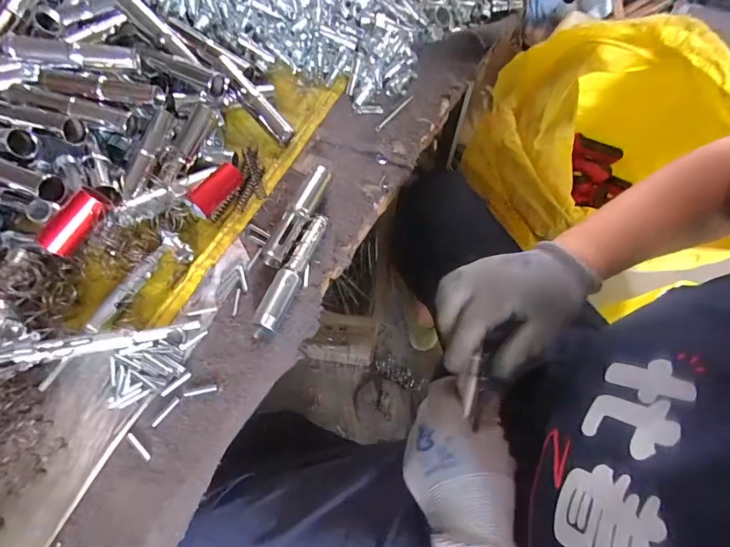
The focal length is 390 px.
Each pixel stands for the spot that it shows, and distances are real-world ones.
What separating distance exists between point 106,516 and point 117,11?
1.878ft

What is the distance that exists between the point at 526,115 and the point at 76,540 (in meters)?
0.711

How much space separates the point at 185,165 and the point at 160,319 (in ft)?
0.549

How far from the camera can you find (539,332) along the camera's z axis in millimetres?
308

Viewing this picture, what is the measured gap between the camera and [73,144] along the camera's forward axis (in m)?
0.408

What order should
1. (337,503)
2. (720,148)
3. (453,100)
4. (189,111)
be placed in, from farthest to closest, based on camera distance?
(453,100) → (189,111) → (337,503) → (720,148)

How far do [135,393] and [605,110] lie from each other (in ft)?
3.065

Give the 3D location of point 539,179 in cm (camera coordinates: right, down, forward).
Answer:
(25.4, -13.7, 57.0)

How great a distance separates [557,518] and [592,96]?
0.808 metres

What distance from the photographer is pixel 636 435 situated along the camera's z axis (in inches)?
8.66

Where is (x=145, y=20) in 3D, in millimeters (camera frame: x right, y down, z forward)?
(-274, -316, 487)

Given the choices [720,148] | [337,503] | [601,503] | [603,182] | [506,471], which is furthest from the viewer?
[603,182]

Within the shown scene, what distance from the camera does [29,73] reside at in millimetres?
436

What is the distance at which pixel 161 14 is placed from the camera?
54.5 cm

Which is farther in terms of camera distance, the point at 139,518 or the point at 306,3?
the point at 306,3

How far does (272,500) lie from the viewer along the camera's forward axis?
0.410 metres

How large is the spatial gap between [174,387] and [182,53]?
415 mm

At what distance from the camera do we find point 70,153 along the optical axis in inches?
16.35

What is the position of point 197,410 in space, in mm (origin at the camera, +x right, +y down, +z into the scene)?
(-146, 120, 341)

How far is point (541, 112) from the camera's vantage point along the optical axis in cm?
57.8

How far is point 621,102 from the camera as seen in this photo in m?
0.774

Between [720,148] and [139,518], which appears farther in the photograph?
[720,148]

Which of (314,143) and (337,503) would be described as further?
(314,143)
